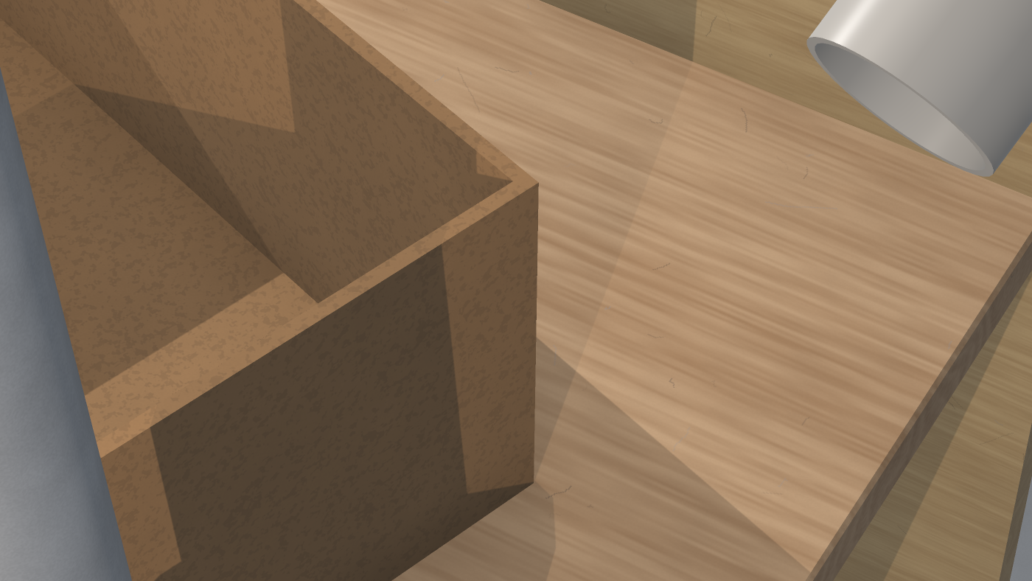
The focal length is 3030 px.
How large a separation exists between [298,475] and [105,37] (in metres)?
0.291

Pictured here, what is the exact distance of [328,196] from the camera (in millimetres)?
1194

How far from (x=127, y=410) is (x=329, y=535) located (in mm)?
141

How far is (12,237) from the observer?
0.643m

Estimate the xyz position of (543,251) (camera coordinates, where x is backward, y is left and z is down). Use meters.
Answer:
(-1.278, -0.012, -0.017)

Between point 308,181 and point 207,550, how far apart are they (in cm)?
19.6

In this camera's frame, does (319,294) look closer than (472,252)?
No

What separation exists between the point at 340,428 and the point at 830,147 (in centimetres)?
33.6

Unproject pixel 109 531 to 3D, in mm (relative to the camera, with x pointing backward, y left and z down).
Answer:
(-739, 99, 59)

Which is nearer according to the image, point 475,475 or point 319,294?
point 475,475

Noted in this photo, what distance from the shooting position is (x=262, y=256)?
1.271m

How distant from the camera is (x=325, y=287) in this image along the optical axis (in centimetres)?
124.0

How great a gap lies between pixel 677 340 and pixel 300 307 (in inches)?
6.13

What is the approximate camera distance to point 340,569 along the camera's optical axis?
3.712ft

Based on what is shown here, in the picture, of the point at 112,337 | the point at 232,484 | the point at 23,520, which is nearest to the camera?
the point at 23,520

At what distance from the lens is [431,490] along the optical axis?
3.751ft

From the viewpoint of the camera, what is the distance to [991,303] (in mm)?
1262

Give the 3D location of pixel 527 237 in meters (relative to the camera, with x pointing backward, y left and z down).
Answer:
(-1.085, -0.004, -0.019)

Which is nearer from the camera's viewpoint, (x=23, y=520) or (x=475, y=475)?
(x=23, y=520)

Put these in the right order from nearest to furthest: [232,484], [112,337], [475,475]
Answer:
1. [232,484]
2. [475,475]
3. [112,337]

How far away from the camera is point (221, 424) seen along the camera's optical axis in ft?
3.349

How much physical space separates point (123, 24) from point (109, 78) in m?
0.046

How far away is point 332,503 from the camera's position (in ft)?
3.608
